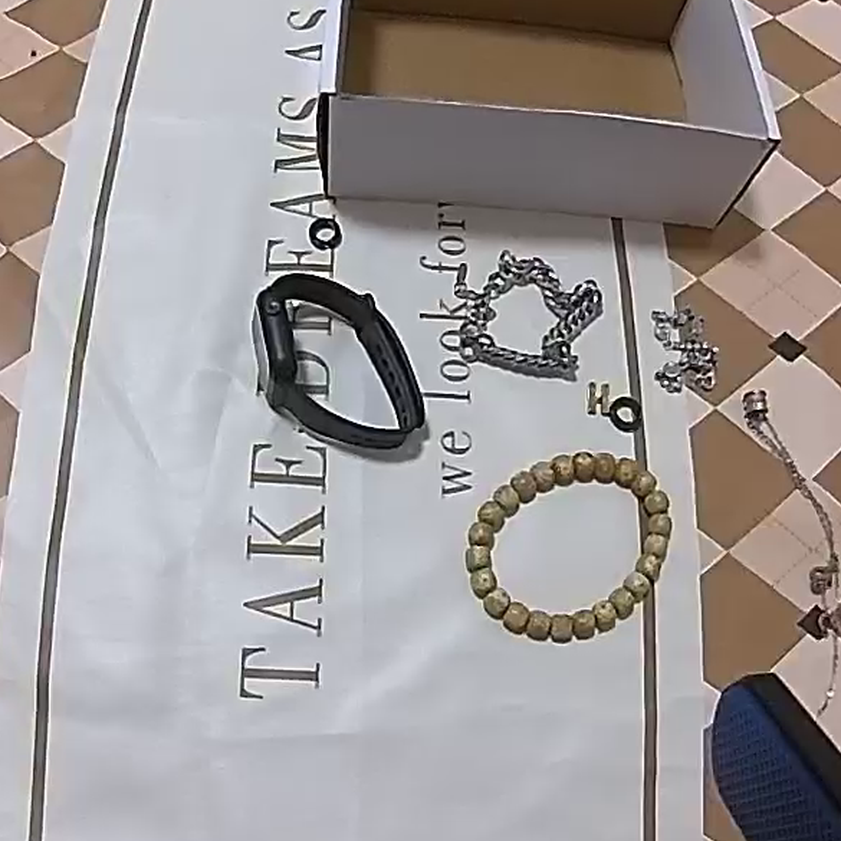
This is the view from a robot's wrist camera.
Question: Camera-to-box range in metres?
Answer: 0.396 m

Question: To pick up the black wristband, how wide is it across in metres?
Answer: 0.056 m

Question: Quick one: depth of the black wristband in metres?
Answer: 0.318 m

